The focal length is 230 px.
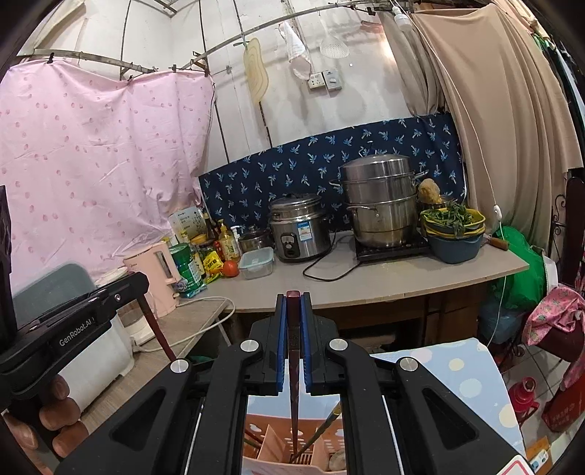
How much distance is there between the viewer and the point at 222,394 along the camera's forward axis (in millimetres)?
51

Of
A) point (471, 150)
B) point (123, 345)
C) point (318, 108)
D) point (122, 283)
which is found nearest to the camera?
point (122, 283)

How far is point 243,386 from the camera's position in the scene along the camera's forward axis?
0.060m

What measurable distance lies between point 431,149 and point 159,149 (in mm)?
1314

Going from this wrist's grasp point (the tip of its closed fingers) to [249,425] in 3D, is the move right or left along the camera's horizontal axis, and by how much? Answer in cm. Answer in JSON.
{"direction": "left", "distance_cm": 6.2}

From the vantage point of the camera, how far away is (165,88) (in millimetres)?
826

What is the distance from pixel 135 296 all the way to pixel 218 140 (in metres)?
1.318

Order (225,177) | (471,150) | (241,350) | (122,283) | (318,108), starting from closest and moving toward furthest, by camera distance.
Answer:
(241,350) < (122,283) < (471,150) < (318,108) < (225,177)

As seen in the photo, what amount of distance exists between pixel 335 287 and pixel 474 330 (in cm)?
70.3

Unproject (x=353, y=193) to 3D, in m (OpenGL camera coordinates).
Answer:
(0.209, 0.184, -0.761)

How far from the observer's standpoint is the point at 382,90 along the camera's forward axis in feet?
3.092

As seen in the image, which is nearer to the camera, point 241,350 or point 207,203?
point 241,350

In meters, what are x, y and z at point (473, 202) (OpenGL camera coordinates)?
(0.831, 0.201, -0.792)

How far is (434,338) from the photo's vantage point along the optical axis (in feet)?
2.437

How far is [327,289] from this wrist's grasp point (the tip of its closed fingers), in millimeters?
585

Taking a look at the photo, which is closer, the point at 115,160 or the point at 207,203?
the point at 115,160

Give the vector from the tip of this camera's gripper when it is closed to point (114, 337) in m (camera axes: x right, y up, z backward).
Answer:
(-0.428, -0.182, -0.248)

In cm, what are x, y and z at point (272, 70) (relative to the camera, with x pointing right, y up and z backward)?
(-12.1, 100.3, -101.1)

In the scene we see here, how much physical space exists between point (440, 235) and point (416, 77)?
842 mm

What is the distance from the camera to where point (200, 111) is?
3.513 feet

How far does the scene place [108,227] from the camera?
2.091 feet

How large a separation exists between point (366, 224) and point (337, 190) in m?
0.376

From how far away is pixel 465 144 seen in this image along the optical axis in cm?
73.0

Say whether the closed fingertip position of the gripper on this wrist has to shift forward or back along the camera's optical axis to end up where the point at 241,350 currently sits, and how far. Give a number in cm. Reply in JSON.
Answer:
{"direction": "back", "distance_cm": 5.7}

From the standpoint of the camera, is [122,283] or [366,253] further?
[366,253]

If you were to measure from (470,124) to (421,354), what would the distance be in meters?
0.980

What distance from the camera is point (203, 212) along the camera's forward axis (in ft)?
4.258
